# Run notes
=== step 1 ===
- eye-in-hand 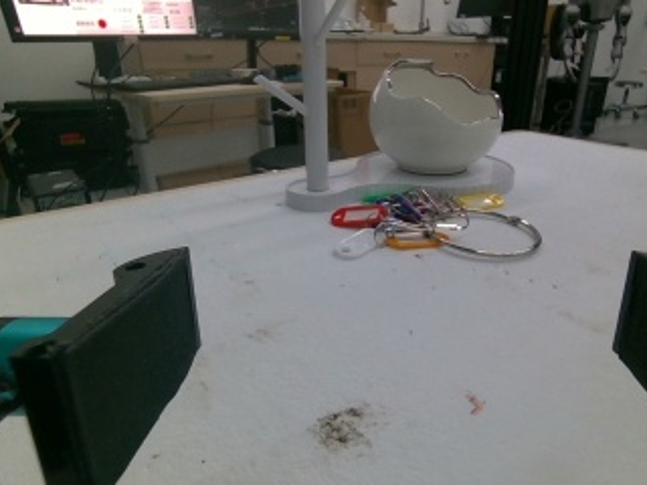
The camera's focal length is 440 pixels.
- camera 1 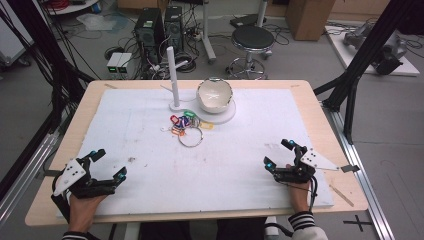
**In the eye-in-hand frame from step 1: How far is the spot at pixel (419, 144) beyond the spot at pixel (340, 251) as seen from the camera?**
approximately 97 mm

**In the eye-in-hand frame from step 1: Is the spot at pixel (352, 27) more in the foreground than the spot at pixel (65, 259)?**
no

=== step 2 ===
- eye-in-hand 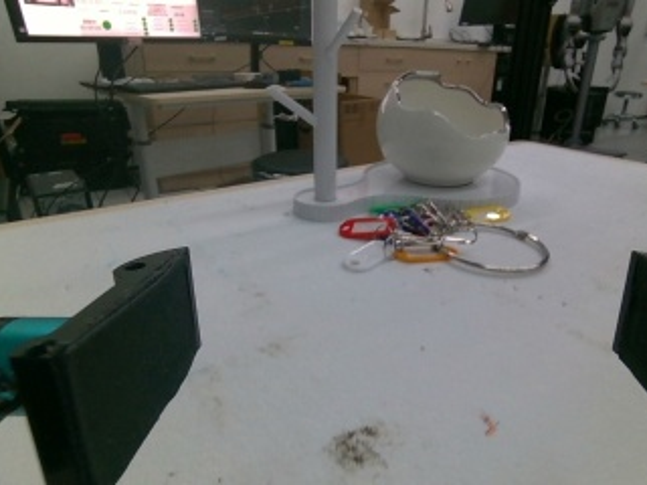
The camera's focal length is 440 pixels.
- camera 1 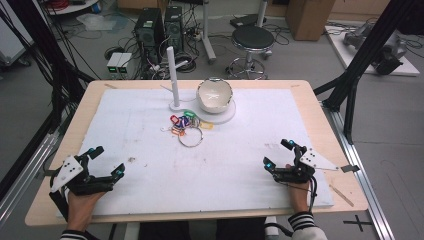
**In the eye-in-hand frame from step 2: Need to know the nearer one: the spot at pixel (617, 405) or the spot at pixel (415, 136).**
the spot at pixel (617, 405)

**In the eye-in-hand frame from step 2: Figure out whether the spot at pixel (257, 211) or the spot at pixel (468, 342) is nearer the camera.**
the spot at pixel (468, 342)

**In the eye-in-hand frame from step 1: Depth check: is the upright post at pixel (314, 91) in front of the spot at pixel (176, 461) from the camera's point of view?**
no

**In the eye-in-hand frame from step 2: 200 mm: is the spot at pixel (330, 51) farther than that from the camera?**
yes

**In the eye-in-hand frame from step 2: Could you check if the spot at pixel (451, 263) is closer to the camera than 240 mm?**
no

